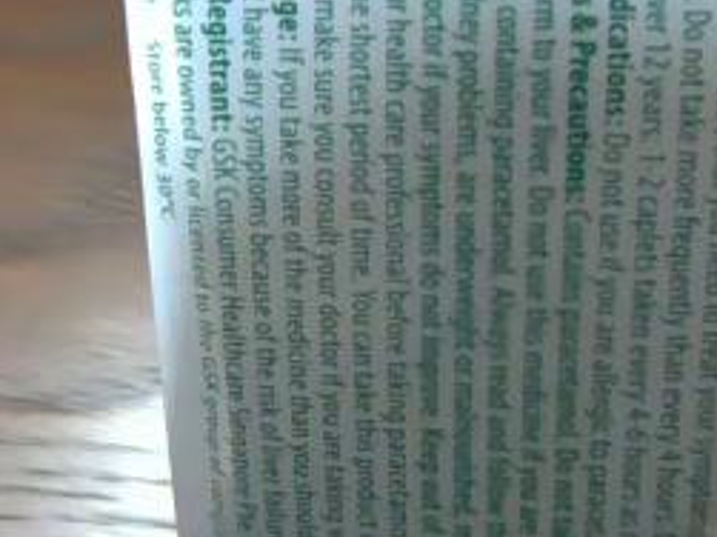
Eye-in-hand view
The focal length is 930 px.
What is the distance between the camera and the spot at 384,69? 0.058 m
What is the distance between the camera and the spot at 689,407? 0.059 m
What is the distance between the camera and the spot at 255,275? 0.063 m
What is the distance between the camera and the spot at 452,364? 0.061 m
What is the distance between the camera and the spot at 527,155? 0.057 m
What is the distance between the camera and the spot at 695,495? 0.060 m
